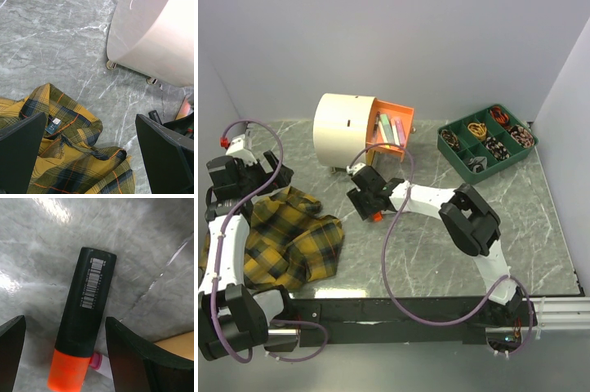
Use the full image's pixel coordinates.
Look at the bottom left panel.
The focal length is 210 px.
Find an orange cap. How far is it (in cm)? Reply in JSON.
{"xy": [69, 373], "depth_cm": 14.5}
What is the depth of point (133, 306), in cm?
15.3
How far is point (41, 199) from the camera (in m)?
0.134
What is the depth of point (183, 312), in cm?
15.4
